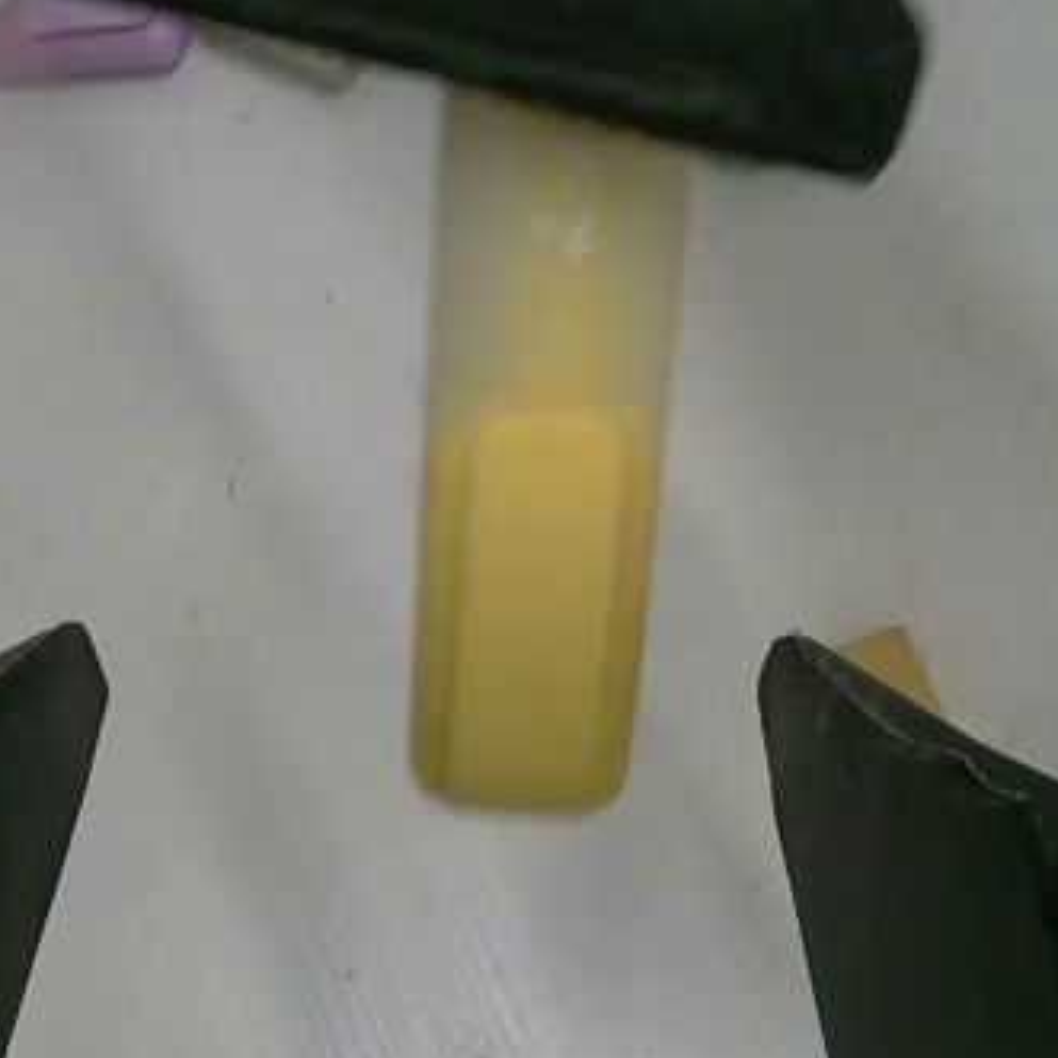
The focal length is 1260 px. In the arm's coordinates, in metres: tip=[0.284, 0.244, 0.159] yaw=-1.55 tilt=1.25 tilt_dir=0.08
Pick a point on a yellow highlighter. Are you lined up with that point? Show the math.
Yellow highlighter: pixel (538, 541)
Where the gripper would land, going straight down: (576, 818)
Offset right in the picture ≈ 0.019 m (measured parallel to the ground, though from here the point appears left of the landing spot)
Offset up in the picture ≈ 0.004 m
Picture right, in the arm's axes = (cos(yaw), sin(yaw)) = (cos(-1.55), sin(-1.55)) = (0.021, -1.000)
Picture up, in the arm's axes = (-sin(yaw), cos(yaw)) = (1.000, 0.021)
Move = offset right * picture right + offset up * picture up = 0.019 * (0.021, -1.000) + 0.004 * (1.000, 0.021) = (0.004, -0.019) m
Target = tip + move = (0.284, 0.244) + (0.004, -0.019) = (0.288, 0.225) m
Length of the move = sqrt(0.004^2 + (-0.019)^2) = 0.019 m
Lined up (within 0.02 m)? 0.019 < 0.02, so yes
